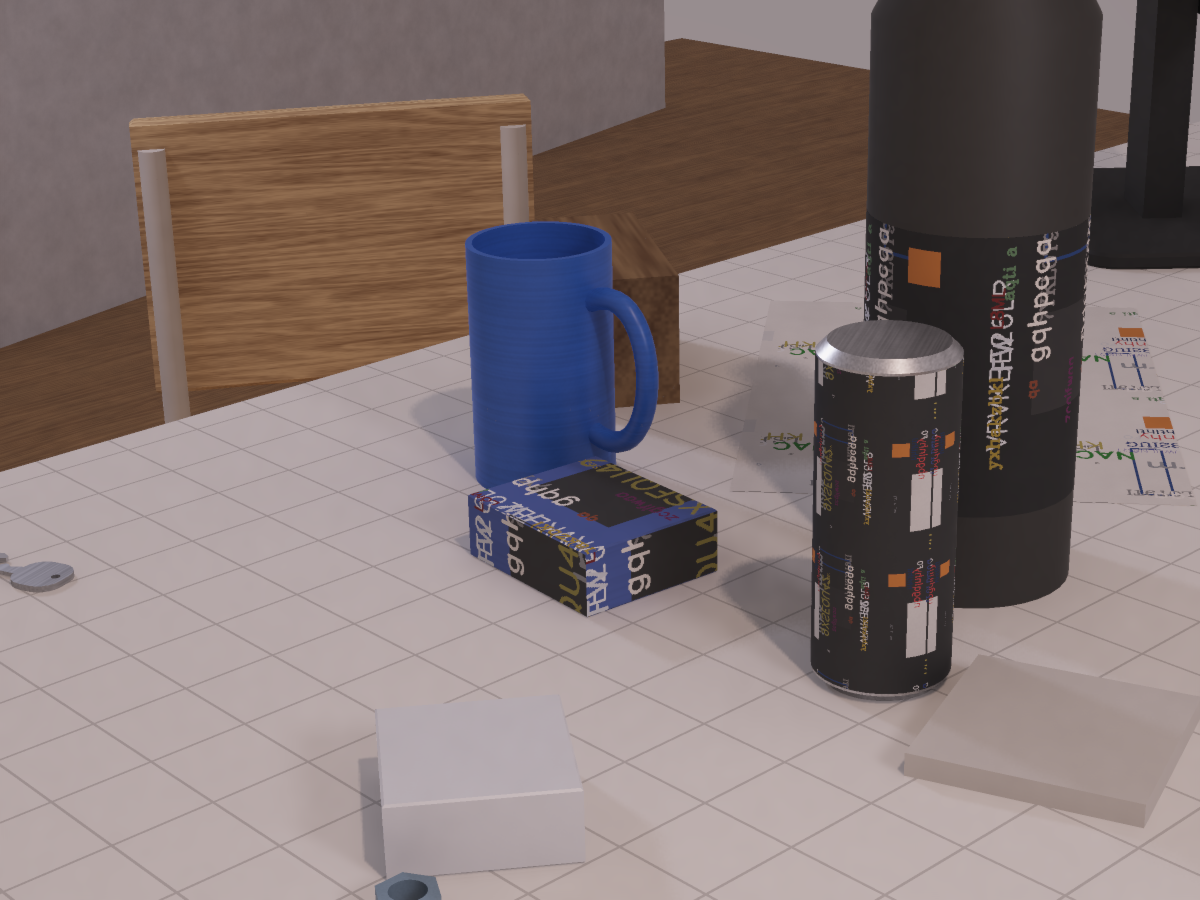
farther from viewpoint the mug near (549, 350) vs the tile near (1056, 739)	mug
point (759, 471) camera distance (meters)	1.019
foreground pick, point (823, 222) vs the can near (885, 507)	can near (885, 507)
farther-by point (208, 203) vs the box near (593, 534) (meters)	1.389
measured distance point (789, 422) to the tile near (1056, 739) (meters)	0.351
point (247, 423) camera range (meters)	1.097
true distance point (247, 423) to the can near (885, 507) (meters)	0.432
